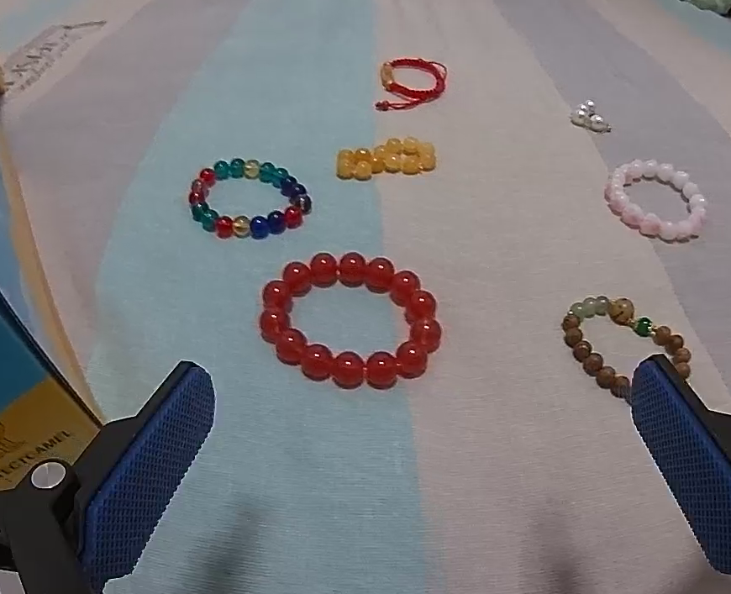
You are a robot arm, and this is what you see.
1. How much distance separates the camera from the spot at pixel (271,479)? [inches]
7 inches.
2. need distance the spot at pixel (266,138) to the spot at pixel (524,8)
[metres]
0.41 metres.
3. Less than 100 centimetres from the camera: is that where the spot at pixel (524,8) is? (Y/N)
Y.
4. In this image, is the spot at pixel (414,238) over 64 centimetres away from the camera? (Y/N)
N.
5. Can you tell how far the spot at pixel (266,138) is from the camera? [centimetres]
32 centimetres.
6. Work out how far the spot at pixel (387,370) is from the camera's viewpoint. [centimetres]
21 centimetres.
